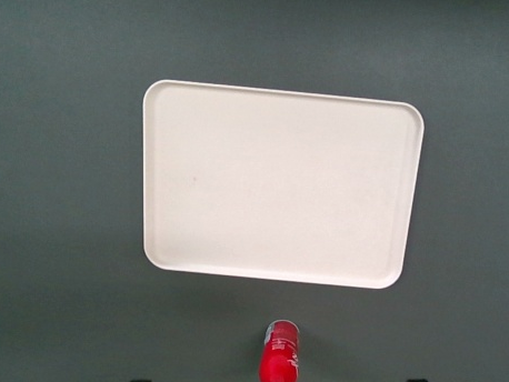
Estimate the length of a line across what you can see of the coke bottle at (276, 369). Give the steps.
Actual span: about 5.1 cm
Edge pixels: (259, 369), (298, 369)
Span in pixels = 298 - 259 = 39 px
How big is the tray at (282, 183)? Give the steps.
Actual span: about 38.4 cm
Edge pixels: (143, 172), (412, 197)
Span in pixels = sqrt((412 - 143)^2 + (197 - 172)^2) = 270 px
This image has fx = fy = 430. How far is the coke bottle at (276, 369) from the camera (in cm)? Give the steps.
Depth = focal length * actual span / span in pixels = 430 * 5.1 / 39 = 56.2 cm
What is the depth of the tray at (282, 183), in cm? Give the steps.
Depth = focal length * actual span / span in pixels = 430 * 38.4 / 270 = 61.2 cm
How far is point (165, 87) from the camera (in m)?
0.574
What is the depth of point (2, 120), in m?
0.585
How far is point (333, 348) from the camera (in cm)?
67.8
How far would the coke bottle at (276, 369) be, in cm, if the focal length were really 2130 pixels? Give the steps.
Depth = focal length * actual span / span in pixels = 2130 * 5.1 / 39 = 278.5 cm
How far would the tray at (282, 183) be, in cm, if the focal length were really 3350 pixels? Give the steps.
Depth = focal length * actual span / span in pixels = 3350 * 38.4 / 270 = 476.4 cm
